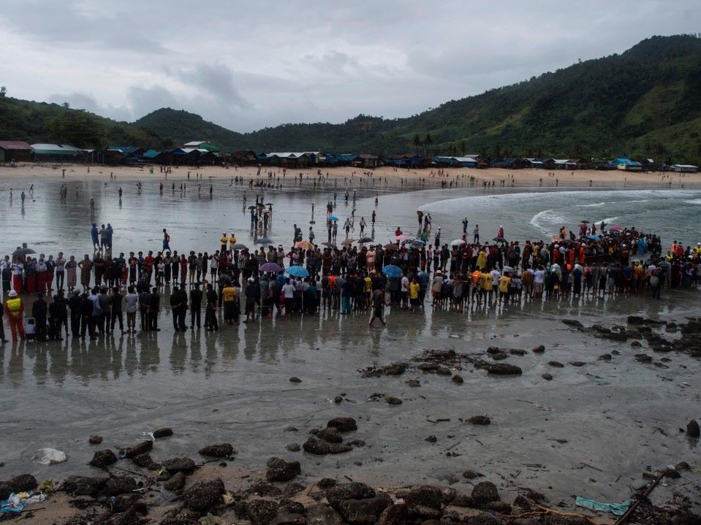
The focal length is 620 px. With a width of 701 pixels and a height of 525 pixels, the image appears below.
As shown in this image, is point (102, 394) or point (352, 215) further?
point (352, 215)

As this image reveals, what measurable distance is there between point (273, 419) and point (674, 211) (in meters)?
63.9

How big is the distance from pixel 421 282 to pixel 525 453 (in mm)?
9631

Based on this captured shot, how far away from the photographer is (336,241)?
31.6m

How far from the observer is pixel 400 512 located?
7059mm

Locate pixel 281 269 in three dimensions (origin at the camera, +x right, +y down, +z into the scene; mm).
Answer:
(-2050, 197, 18393)

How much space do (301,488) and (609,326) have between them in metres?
12.7

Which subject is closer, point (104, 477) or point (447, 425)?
point (104, 477)

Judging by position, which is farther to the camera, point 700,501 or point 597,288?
point 597,288

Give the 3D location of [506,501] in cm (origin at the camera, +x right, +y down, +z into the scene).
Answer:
(201, 309, 799)

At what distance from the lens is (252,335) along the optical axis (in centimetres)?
1521

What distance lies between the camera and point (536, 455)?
9.39 m

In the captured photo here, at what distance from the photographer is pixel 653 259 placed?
2565cm

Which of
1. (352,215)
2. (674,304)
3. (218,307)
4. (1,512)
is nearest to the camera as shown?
(1,512)

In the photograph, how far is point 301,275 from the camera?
1704cm

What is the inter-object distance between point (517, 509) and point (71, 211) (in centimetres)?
3675

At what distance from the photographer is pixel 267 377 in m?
12.3

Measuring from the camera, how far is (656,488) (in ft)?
28.5

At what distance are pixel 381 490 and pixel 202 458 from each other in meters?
2.68

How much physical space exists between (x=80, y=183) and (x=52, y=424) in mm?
55771

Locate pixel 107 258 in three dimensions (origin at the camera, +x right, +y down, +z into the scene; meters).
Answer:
(-7.77, -0.12, 19.65)

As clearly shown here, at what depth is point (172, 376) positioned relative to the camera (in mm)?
12071

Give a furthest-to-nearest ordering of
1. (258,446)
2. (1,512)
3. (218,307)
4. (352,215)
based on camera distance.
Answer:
(352,215)
(218,307)
(258,446)
(1,512)
